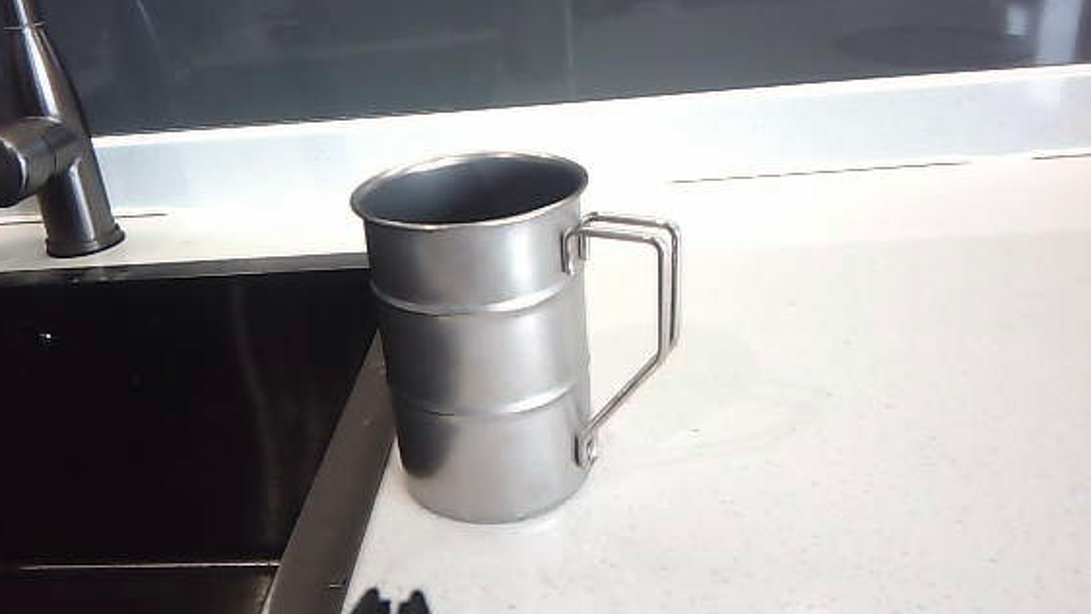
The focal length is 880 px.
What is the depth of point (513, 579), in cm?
26.8
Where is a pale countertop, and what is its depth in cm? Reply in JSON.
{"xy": [822, 461], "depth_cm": 30.7}
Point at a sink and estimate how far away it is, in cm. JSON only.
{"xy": [103, 443], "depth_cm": 55.4}
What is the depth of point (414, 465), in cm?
29.9
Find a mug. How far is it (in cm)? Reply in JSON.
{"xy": [488, 329], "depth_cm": 25.9}
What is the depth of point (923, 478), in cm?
29.4
